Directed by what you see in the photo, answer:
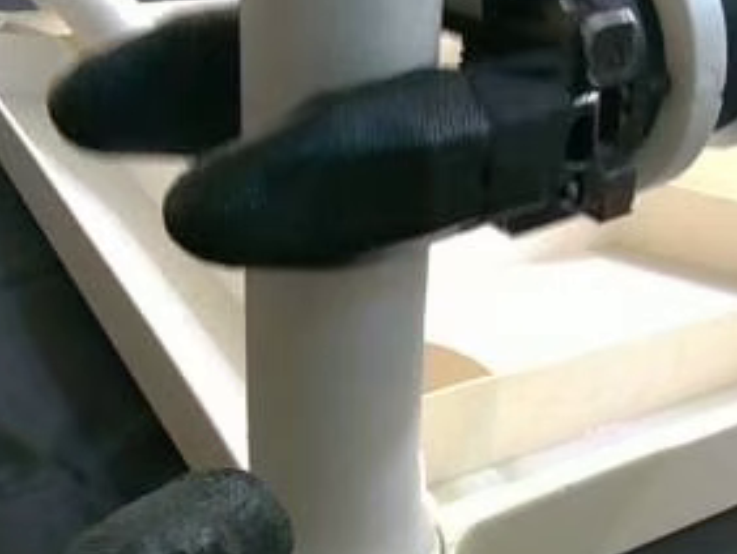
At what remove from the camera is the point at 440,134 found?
0.17 m

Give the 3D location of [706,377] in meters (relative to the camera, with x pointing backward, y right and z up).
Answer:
(-0.356, 0.117, -0.035)

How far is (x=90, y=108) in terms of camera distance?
0.22m

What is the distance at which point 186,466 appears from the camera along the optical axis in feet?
1.05

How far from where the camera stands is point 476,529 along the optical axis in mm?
251

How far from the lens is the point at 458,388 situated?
0.30 meters

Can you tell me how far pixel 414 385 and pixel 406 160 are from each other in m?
0.06

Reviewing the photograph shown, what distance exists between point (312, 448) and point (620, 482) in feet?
0.32

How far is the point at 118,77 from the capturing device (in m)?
0.22

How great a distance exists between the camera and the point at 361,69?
0.578 feet

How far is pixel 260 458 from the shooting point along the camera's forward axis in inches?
8.90

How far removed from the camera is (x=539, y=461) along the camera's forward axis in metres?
0.32

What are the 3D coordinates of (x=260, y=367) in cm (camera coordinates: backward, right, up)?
(-21.5, -2.2, -1.8)

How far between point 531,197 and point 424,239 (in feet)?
0.07

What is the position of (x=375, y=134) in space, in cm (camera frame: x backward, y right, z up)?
(-16.5, 0.1, 2.2)

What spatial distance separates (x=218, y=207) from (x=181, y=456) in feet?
0.59
